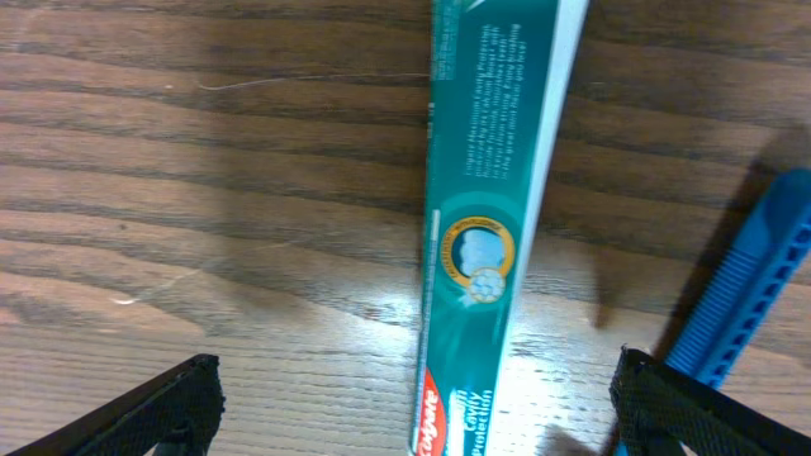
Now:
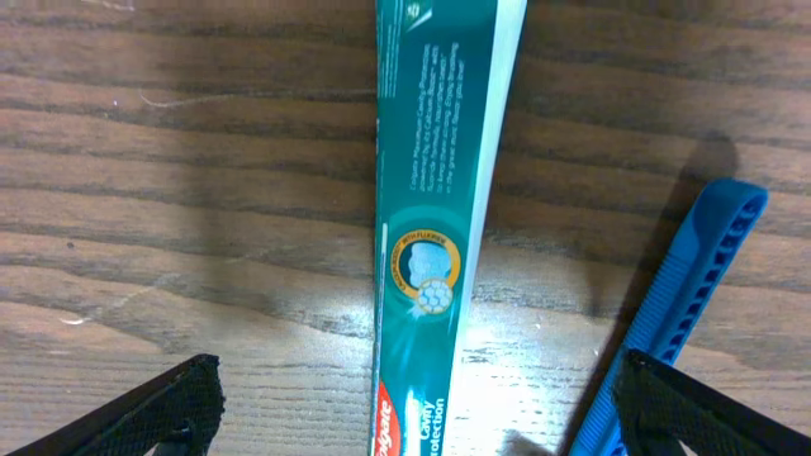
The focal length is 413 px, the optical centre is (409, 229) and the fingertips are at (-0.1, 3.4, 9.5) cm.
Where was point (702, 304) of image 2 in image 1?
[769, 302]
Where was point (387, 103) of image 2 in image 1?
[442, 86]
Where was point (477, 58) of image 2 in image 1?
[538, 40]
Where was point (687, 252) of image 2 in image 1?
[754, 247]
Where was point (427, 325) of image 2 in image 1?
[478, 314]
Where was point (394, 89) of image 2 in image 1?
[450, 71]
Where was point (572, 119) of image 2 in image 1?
[632, 105]
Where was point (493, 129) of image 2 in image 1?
[553, 114]
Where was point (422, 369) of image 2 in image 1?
[470, 359]
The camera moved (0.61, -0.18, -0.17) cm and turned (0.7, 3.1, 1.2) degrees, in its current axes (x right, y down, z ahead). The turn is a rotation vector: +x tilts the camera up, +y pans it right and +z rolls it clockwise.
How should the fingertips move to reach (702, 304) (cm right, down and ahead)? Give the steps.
In image 1: (769, 302)
Lens distortion: small
With the camera's turn undone = (769, 302) rotated by (-0.7, -3.1, -1.2) degrees = (734, 297)
Disparity in x = 734 - 702 = 32 px
Pixels from centre = 734 - 409 = 325 px
Depth = (focal length · move right - pixels from centre · move ahead) / disparity = (413 · 0.61 - 325 · (-0.17)) / 32 = (251.93 - (-55.25)) / 32 = 307.18 / 32 = 9.6 cm
Right of the camera = (x - centre x) · depth / focal length = (702 - 409) · 9.6 / 413 = 6.8 cm
Down from the camera = (y - centre y) · depth / focal length = (304 - 229) · 9.6 / 413 = 1.7 cm
From the fingertips = (right, down, depth) - fingertips = (6.8, 1.7, 9.6) - (-0.1, 3.4, 9.5) = (6.9, -1.7, 0.1) cm
Is that point where the fingertips would close? no
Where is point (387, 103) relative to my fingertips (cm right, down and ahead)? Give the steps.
In image 1: (442, 86)
Lens distortion: small
With the camera's turn undone = (442, 86) rotated by (-0.7, -3.1, -1.2) degrees = (417, 92)
Disparity in x = 417 - 387 = 30 px
Pixels from centre = 417 - 409 = 8 px
Depth = (focal length · move right - pixels from centre · move ahead) / disparity = (413 · 0.61 - 8 · (-0.17)) / 30 = (251.93 - (-1.36)) / 30 = 253.29 / 30 = 8.4 cm
Right of the camera = (x - centre x) · depth / focal length = (387 - 409) · 8.4 / 413 = -0.4 cm
Down from the camera = (y - centre y) · depth / focal length = (103 - 229) · 8.4 / 413 = -2.6 cm
From the fingertips = (right, down, depth) - fingertips = (-0.4, -2.6, 8.4) - (-0.1, 3.4, 9.5) = (-0.3, -6.0, -1.1) cm
Is that point where the fingertips would close? no
